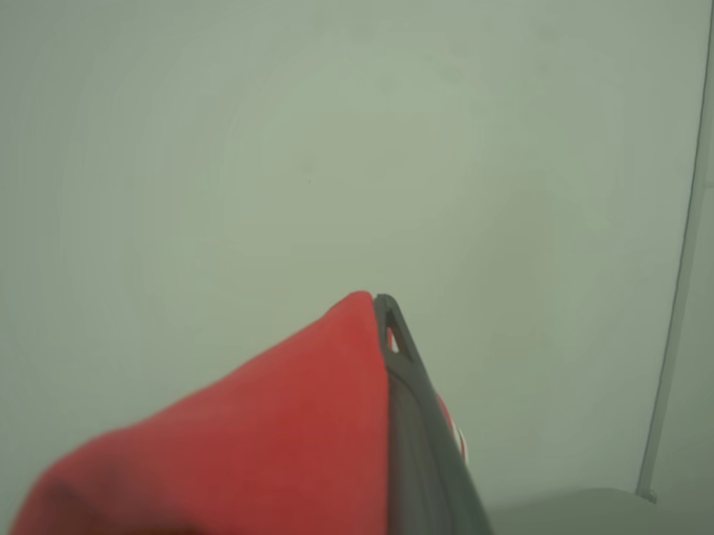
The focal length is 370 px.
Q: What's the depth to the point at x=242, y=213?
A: ~451 millimeters
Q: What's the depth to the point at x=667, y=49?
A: ~554 millimeters
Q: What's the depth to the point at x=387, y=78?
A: ~456 millimeters
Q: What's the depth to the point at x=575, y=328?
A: ~596 millimeters
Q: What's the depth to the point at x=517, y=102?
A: ~500 millimeters
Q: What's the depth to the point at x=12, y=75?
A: ~376 millimeters
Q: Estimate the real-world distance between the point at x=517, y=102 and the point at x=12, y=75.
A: ~568 millimeters
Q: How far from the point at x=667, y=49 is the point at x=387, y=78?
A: ~486 millimeters
